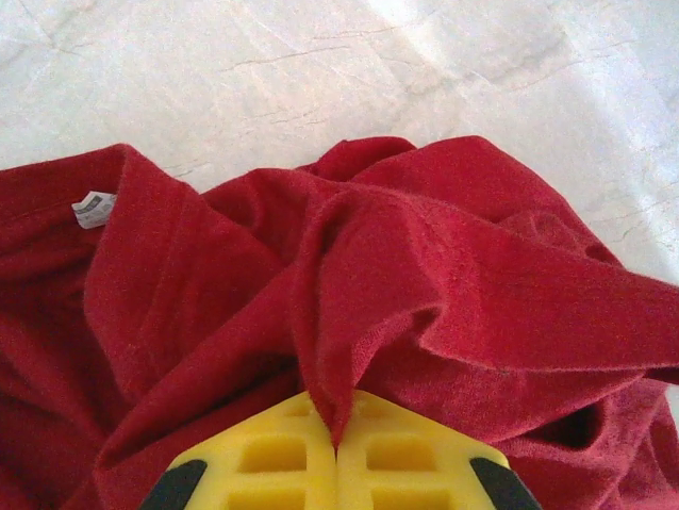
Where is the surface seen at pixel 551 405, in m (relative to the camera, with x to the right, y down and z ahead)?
(0.055, 0.039, 0.107)

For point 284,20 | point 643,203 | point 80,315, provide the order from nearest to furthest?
point 80,315 < point 284,20 < point 643,203

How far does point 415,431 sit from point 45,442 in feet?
0.439

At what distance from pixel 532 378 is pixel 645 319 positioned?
0.033 meters

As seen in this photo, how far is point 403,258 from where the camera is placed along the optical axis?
61mm

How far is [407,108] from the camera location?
0.772 ft

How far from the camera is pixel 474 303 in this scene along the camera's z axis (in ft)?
0.270

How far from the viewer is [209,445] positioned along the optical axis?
0.219ft

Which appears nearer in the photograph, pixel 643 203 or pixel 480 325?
pixel 480 325

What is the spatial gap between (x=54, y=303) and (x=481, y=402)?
147 mm

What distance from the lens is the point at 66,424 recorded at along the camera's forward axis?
13.9 cm

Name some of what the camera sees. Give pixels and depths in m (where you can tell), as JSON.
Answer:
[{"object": "t-shirt", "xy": [446, 265]}, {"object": "white label", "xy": [95, 209], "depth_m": 0.148}]

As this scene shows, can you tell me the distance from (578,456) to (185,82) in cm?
20.8

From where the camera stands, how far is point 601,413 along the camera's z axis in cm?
12.3

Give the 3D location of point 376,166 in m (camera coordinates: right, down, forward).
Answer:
(0.015, -0.036, 0.171)

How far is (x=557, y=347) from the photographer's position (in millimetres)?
84

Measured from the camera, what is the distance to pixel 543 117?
280mm

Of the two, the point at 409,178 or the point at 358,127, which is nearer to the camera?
the point at 409,178
